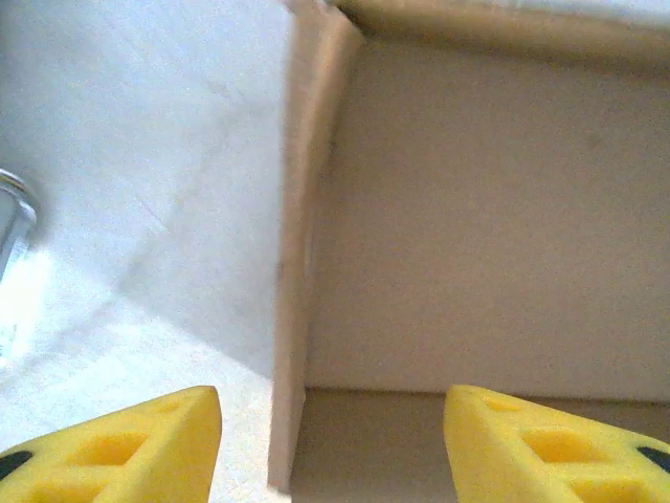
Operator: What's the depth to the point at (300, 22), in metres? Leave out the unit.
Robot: 0.179
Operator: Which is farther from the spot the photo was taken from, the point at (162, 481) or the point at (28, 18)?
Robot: point at (28, 18)
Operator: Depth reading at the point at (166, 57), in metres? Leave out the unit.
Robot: 0.177
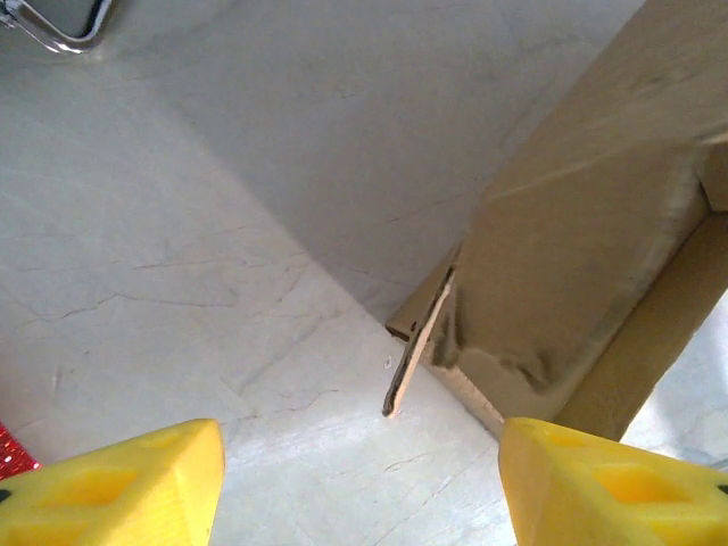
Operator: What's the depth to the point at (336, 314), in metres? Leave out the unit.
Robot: 0.275
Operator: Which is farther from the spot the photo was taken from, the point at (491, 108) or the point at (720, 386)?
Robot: point at (720, 386)
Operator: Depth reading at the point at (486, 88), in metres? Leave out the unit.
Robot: 0.301
